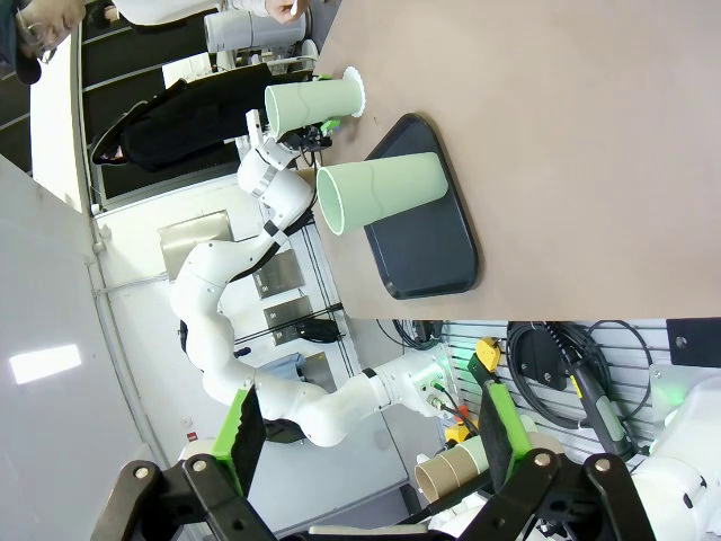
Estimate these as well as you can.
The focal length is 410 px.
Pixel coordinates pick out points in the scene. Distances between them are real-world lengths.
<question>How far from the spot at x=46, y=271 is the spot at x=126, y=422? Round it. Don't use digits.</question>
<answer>one hundred fifty-three centimetres</answer>
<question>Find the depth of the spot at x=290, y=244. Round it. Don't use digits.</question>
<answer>four hundred twenty-five centimetres</answer>
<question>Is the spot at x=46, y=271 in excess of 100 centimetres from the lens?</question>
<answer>yep</answer>
